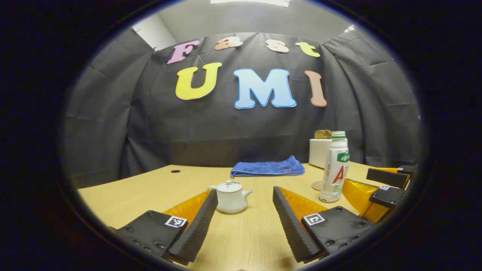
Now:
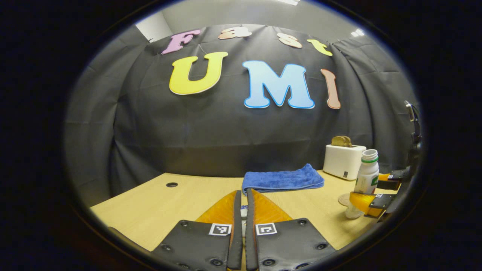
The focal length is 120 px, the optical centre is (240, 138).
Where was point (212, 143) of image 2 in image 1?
[209, 137]
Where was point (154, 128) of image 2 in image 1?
[164, 127]
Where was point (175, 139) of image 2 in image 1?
[180, 135]
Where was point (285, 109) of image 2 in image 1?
[269, 108]
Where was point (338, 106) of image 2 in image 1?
[323, 103]
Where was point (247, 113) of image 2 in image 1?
[237, 112]
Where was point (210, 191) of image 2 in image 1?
[205, 175]
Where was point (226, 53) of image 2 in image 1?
[221, 63]
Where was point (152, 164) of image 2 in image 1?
[160, 157]
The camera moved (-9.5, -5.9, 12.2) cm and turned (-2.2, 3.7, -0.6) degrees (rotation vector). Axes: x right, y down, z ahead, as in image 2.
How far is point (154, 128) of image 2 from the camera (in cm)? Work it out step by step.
In image 1: (164, 127)
Lens distortion: too large to triangulate
Depth: about 53.1 cm
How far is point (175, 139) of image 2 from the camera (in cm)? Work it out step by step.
In image 1: (180, 135)
Lens distortion: too large to triangulate
Depth: about 55.3 cm
